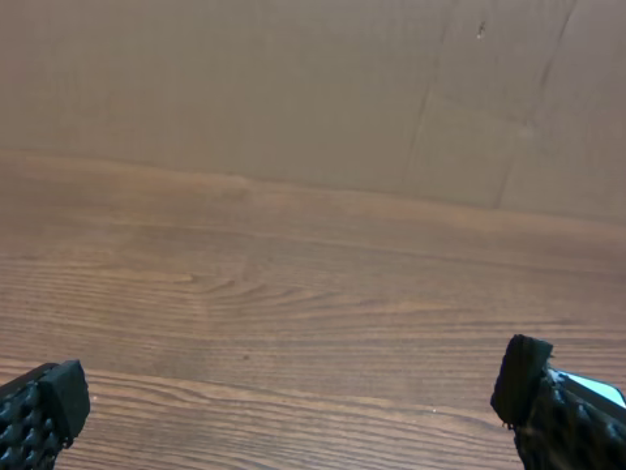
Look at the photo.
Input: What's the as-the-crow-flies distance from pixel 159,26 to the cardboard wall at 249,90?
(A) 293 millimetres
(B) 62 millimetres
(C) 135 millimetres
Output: C
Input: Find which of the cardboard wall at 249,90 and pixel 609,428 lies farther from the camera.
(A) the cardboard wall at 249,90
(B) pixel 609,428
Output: A
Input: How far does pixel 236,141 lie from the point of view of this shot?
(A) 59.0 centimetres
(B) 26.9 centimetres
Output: A
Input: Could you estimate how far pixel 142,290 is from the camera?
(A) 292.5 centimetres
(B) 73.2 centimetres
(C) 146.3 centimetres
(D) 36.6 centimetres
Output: D
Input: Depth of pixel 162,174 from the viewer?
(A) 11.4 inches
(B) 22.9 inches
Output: B
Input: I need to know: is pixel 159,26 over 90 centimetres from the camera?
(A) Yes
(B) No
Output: B
